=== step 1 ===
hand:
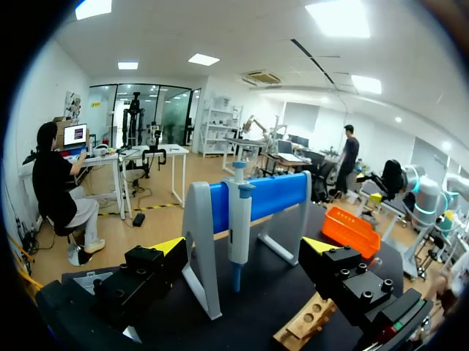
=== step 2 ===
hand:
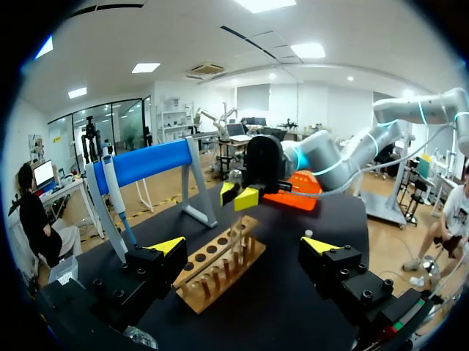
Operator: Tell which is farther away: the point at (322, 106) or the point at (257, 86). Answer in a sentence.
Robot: The point at (257, 86) lies farther out.
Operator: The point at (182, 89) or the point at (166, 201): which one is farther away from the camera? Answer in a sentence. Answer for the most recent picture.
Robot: The point at (182, 89) is the farther one.
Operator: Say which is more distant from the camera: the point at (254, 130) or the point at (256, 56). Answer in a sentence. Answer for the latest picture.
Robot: The point at (254, 130) lies farther out.
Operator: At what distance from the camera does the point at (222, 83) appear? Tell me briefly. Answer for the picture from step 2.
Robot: 4.8 meters.
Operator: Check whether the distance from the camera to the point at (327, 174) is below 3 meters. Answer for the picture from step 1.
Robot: yes
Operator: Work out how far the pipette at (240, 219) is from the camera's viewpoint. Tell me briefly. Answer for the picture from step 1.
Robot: 0.2 meters.
